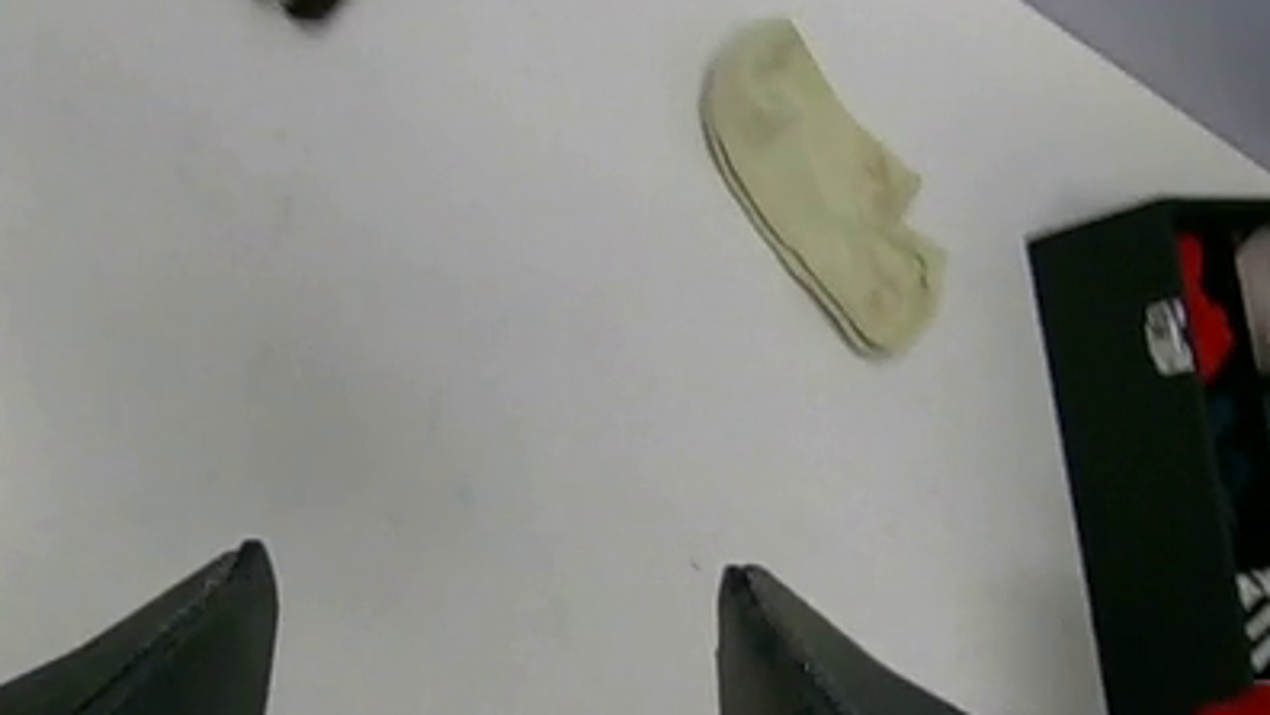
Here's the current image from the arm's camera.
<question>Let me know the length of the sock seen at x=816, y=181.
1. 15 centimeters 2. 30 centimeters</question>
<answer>1</answer>
